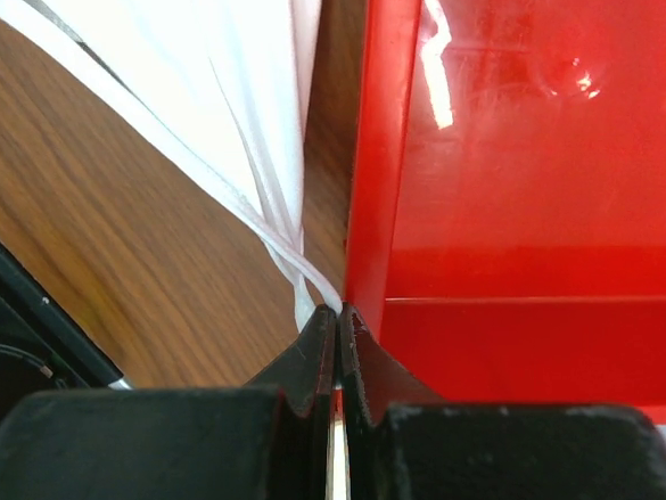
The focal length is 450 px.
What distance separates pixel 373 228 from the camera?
135 millimetres

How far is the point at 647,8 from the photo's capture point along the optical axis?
0.182 meters

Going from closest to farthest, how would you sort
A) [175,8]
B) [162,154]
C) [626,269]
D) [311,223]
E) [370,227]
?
[370,227]
[175,8]
[162,154]
[311,223]
[626,269]

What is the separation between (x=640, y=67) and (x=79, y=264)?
27.7 cm

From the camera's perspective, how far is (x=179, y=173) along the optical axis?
0.206 meters

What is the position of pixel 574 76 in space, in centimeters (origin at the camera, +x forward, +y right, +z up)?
(19.3, 10.6, 7.6)

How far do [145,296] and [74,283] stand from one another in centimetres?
3.5

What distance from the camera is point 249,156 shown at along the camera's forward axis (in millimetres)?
175

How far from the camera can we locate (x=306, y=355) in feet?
0.316

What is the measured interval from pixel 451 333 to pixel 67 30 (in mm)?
212

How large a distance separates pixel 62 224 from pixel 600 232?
10.62 inches

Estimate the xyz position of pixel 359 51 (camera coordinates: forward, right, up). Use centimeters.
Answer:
(18.7, 1.1, 8.2)

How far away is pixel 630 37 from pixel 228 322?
233 millimetres

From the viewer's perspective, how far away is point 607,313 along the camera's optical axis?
0.244 metres

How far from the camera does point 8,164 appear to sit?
0.198 m

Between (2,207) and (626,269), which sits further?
(626,269)

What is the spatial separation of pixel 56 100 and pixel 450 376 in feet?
0.682

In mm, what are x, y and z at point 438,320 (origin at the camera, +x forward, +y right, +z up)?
(233, 56, -37)

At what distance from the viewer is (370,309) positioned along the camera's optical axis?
149mm

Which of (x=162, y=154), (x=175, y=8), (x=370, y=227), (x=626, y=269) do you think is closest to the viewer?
(x=370, y=227)

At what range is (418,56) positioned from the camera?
0.185 meters

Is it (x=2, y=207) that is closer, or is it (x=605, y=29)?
(x=605, y=29)
